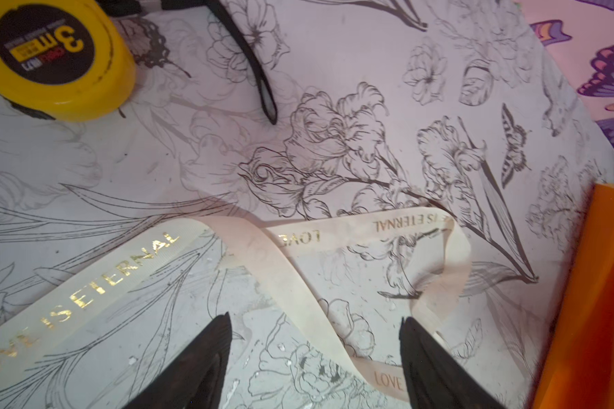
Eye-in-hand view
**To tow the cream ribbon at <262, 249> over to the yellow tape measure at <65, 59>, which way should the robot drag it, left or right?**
left

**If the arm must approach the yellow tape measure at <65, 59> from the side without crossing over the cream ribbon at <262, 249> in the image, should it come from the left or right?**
left

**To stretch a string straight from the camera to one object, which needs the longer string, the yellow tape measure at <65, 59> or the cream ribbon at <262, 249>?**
the cream ribbon

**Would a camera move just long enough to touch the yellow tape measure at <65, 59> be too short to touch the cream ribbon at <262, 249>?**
yes

